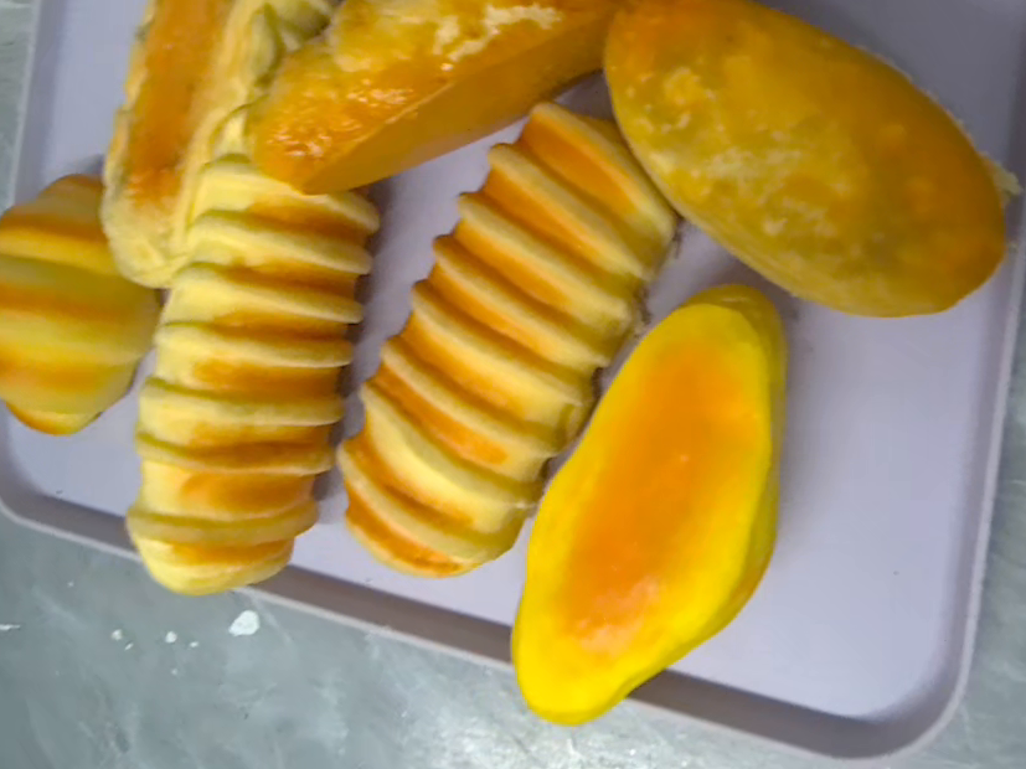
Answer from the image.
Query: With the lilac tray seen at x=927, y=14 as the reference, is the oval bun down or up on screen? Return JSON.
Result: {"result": "down"}
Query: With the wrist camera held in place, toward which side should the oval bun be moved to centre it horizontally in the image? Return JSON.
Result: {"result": "left"}
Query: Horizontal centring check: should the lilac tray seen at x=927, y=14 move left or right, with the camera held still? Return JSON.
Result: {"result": "left"}
